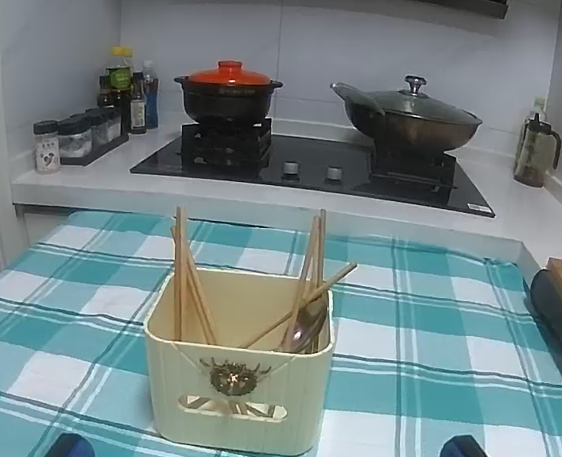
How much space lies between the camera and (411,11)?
4.006 ft

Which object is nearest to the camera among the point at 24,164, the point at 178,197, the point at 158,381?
the point at 158,381

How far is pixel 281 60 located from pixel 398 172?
51.0 centimetres

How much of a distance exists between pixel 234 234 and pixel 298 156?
35.8cm

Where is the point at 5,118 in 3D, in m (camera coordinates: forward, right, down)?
(0.878, -0.558, -0.245)

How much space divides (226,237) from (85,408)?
17.23 inches

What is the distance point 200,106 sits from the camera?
1077 mm

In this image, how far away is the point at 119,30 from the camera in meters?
1.33

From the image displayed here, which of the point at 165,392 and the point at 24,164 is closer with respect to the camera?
the point at 165,392

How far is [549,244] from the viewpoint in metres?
0.82

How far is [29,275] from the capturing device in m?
0.69

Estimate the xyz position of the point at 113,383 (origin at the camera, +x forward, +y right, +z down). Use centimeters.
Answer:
(49.3, -18.4, 16.6)

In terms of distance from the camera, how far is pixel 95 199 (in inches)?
35.89

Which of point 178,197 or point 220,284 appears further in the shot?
point 178,197

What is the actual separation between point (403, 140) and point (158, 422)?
0.79 metres

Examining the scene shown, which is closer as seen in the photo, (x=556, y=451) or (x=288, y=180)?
(x=556, y=451)

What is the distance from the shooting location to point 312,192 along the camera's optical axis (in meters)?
0.94

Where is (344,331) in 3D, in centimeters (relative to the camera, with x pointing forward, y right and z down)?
(61.8, 8.3, 13.2)

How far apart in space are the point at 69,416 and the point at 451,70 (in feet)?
4.11

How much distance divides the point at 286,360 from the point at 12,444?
288 millimetres

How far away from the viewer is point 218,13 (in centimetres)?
129.6

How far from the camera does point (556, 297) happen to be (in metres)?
0.63

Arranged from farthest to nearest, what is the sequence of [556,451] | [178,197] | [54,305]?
1. [178,197]
2. [54,305]
3. [556,451]
